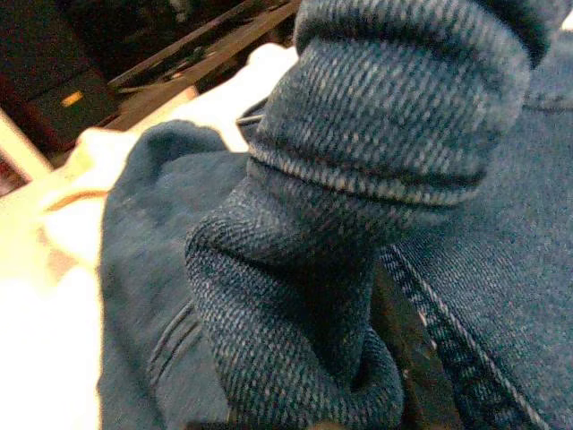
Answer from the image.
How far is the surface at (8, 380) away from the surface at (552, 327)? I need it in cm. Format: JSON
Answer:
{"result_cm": 29}
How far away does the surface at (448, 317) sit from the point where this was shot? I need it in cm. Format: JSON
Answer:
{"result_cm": 8}
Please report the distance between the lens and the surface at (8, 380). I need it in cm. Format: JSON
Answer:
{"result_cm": 23}
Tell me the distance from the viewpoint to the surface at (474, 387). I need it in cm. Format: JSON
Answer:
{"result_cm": 7}
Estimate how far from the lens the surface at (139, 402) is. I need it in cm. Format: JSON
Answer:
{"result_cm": 10}
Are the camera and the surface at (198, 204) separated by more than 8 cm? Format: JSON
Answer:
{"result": true}
